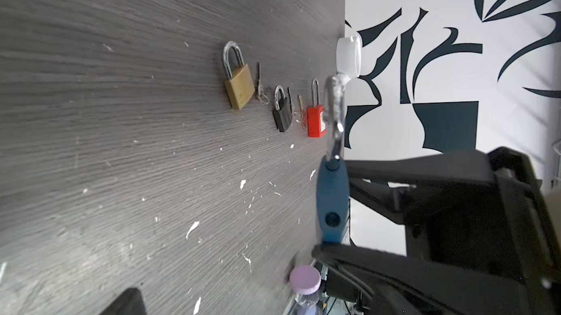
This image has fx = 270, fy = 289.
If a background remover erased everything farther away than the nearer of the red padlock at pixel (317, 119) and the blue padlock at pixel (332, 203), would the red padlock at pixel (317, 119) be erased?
yes

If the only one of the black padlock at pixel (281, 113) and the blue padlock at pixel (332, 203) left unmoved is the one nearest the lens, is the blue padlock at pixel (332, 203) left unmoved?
yes

